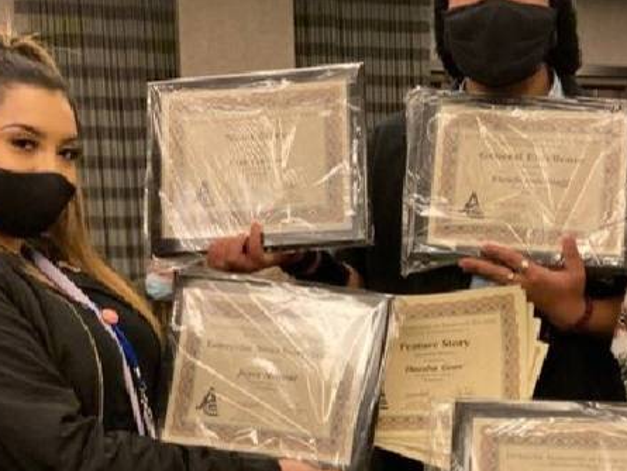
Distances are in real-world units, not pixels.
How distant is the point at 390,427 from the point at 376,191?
34 cm

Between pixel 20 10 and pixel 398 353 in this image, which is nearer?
pixel 398 353

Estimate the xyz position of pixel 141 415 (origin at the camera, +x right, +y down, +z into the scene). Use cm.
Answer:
(-21, 22, 115)

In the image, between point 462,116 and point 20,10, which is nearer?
point 462,116

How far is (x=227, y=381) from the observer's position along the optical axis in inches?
44.1

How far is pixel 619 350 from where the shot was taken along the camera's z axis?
1.06 metres

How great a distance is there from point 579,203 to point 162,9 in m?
3.97

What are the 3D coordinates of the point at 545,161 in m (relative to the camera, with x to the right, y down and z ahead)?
(0.29, -0.09, 1.09)

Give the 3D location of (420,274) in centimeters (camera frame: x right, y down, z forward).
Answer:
(15, 5, 123)

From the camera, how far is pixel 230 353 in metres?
1.12

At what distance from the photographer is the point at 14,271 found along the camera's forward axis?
44.0 inches

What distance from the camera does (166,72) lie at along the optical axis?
4.78 metres

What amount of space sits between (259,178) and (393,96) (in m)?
3.92

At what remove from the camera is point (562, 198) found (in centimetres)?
108

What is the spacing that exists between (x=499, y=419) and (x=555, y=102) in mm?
398

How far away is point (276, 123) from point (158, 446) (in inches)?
16.3

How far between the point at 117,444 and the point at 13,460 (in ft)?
0.35

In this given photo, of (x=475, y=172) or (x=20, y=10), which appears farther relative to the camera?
(x=20, y=10)

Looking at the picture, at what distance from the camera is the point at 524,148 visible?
1099mm

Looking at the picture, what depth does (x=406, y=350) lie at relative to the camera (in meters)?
1.13

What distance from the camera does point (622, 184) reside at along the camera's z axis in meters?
1.06
